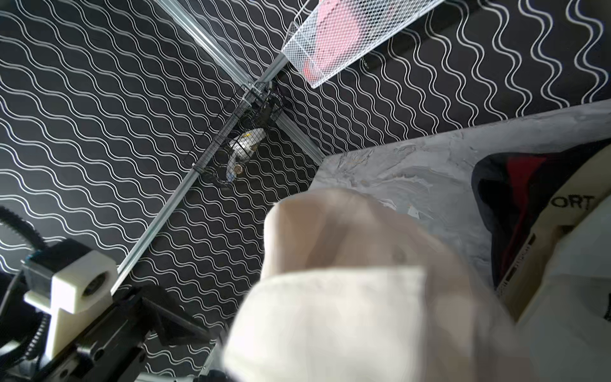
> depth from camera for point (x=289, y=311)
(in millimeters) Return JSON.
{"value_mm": 79}
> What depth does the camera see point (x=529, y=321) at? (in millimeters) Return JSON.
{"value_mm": 193}
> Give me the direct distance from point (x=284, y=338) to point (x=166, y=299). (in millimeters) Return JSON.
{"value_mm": 245}
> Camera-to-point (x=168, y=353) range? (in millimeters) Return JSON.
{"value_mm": 695}
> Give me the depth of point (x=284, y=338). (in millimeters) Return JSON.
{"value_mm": 69}
